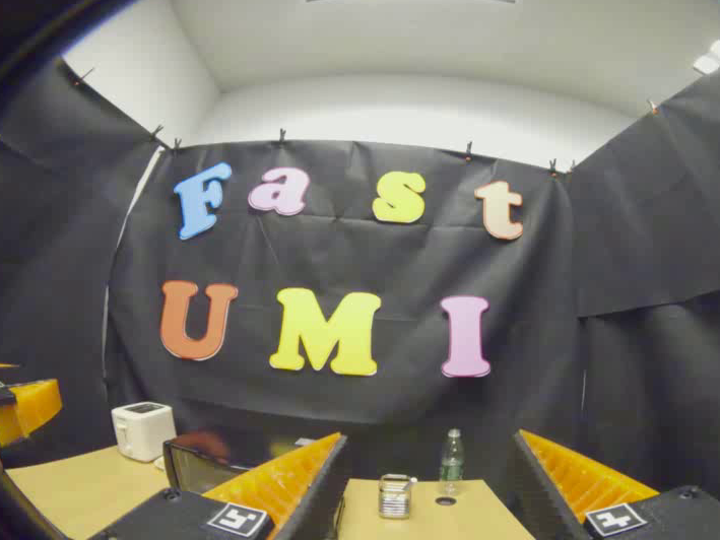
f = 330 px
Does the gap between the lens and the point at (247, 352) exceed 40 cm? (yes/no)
yes
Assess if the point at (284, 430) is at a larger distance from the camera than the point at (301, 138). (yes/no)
no
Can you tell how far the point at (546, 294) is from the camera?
~103.3 cm
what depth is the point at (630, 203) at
~77.7 cm
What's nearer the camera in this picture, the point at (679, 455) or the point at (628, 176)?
the point at (679, 455)
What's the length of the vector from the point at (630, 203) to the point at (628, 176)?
~12.4 cm
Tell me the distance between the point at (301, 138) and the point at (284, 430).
~148.8 cm
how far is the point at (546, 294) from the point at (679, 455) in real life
~78.5 cm
